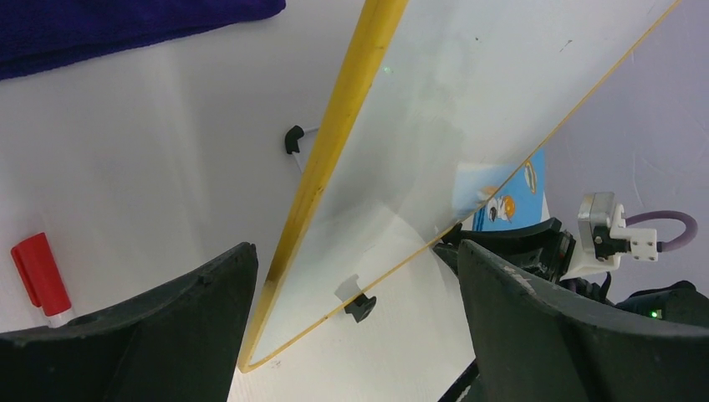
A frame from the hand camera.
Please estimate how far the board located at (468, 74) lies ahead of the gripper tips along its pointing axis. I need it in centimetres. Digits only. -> 2.6
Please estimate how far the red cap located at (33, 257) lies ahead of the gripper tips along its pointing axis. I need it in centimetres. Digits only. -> 1.3
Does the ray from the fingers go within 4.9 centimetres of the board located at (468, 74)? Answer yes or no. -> No
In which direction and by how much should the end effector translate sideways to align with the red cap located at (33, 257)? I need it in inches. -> 6.4 left
